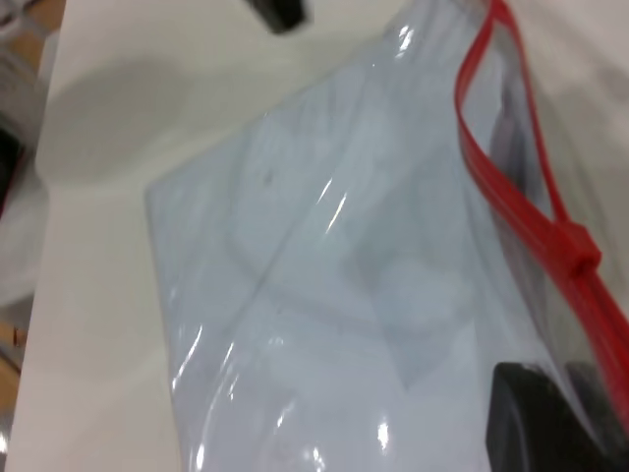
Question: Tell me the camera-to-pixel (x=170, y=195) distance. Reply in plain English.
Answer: About 38.1 centimetres.

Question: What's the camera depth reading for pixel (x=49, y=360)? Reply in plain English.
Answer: I'd say 35.2 centimetres.

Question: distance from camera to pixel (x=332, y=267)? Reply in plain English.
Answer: 29.2 centimetres, roughly.

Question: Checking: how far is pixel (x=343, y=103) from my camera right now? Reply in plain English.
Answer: Somewhere near 34.6 centimetres.

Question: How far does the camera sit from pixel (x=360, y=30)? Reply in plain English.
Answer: Roughly 37.8 centimetres.

